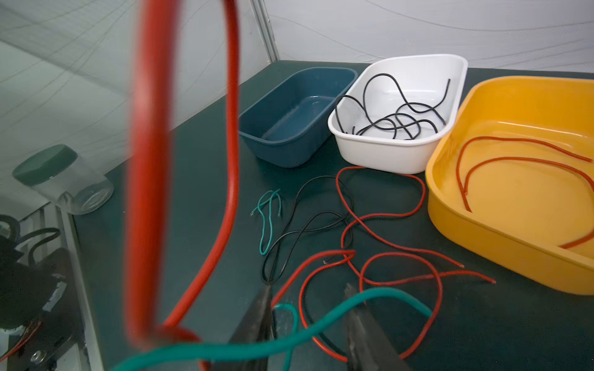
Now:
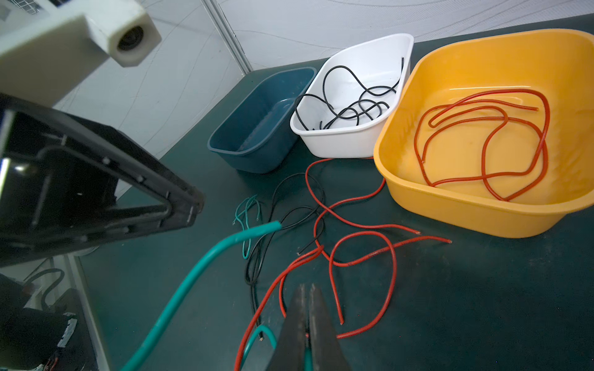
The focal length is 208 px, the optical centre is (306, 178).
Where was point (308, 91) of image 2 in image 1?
[348, 93]
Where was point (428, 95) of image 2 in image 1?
[473, 123]
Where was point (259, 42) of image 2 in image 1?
[293, 32]
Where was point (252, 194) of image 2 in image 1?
[273, 187]
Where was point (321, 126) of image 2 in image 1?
[354, 131]
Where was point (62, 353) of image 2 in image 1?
[47, 317]
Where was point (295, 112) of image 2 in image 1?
[334, 112]
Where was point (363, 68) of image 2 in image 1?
[407, 81]
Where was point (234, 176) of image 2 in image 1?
[253, 164]
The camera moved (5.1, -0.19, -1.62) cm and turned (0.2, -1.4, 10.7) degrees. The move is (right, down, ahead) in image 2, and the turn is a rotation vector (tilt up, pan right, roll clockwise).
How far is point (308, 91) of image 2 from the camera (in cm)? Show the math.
Match in image 1: (348, 93)
Lens distortion: small
Corrected for the turn = (348, 93) rotated by (-0.2, 1.4, -10.7) degrees = (337, 87)
Shift in x = 337 - 308 = 29 px
Pixels from centre = 337 - 306 = 31 px
Depth = (focal length * move right - pixels from centre * move ahead) / shift = (208 * 5.1 - 31 * (-1.62)) / 29 = (1060.8 - (-50.22)) / 29 = 1111.02 / 29 = 38.3 cm
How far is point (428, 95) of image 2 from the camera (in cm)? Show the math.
Match in image 1: (473, 123)
Lens distortion: small
Corrected for the turn = (473, 123) rotated by (-0.2, 1.4, -10.7) degrees = (468, 92)
Shift in x = 468 - 428 = 40 px
Pixels from centre = 468 - 306 = 162 px
Depth = (focal length * move right - pixels from centre * move ahead) / shift = (208 * 5.1 - 162 * (-1.62)) / 40 = (1060.8 - (-262.44)) / 40 = 1323.24 / 40 = 33.1 cm
